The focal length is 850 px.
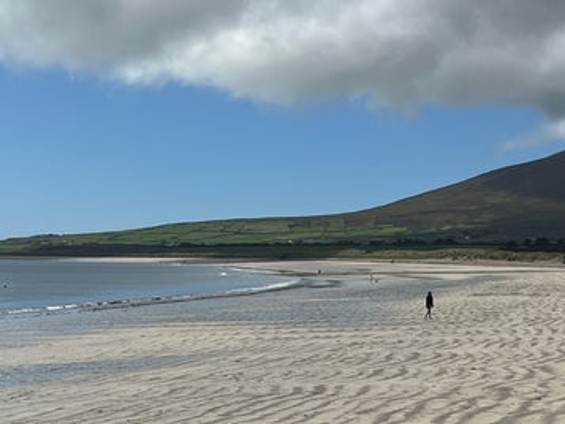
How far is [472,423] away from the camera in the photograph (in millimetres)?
12363

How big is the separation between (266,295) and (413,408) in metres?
48.5

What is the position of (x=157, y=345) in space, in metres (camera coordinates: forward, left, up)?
(28.57, 4.23, -4.52)

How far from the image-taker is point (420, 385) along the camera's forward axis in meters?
16.4

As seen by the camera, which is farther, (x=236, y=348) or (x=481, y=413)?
(x=236, y=348)

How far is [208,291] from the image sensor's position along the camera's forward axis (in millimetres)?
69868

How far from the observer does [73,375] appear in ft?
69.1

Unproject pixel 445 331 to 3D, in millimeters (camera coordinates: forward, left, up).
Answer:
(29799, -5587, -4117)

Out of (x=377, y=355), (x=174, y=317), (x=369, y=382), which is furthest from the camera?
(x=174, y=317)

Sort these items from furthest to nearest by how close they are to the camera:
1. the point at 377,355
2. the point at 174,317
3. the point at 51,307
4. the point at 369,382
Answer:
the point at 51,307
the point at 174,317
the point at 377,355
the point at 369,382

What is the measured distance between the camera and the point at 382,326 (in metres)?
33.0

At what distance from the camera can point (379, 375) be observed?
18.2 meters

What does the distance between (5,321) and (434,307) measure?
72.1ft

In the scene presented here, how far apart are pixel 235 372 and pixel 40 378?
4919 millimetres

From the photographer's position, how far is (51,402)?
1598 cm

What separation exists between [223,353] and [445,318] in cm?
1402

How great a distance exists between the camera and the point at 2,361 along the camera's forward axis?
82.7 feet

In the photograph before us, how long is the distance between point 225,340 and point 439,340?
736cm

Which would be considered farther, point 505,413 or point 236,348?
point 236,348

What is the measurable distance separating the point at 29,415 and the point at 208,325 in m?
22.1

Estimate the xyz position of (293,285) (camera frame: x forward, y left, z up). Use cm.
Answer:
(7681, -96, -662)

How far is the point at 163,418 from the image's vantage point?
44.4ft

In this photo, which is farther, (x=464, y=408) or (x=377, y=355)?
(x=377, y=355)
